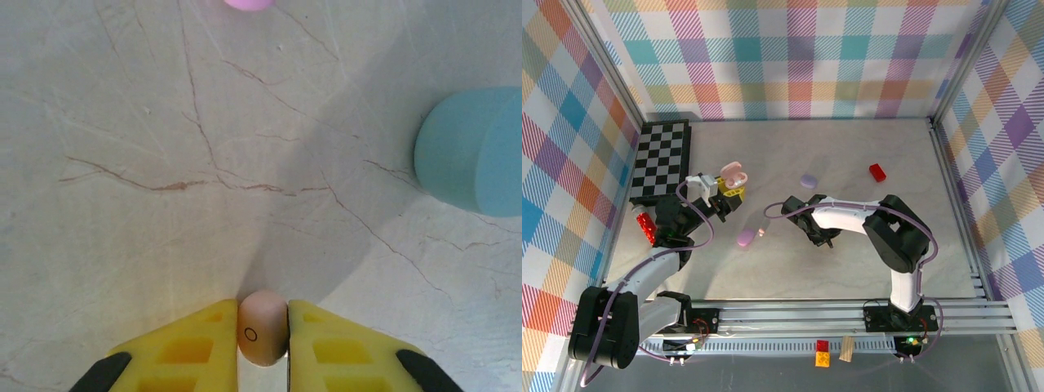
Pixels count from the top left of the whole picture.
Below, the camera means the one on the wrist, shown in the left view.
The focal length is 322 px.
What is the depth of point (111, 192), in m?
0.07
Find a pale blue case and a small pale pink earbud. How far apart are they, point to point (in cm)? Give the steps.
Pale blue case: at (477, 150), depth ≈ 8.8 cm
Small pale pink earbud: at (262, 333), depth ≈ 8.5 cm
Gap across the image ≈ 7.7 cm
Depth gap = 8.8 - 8.5 = 0.3 cm
Straight-line distance = √(gap across the image² + depth gap²) = √(7.7² + 0.3²) = 7.7 cm
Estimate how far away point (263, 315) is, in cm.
8.5
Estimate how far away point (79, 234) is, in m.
0.07
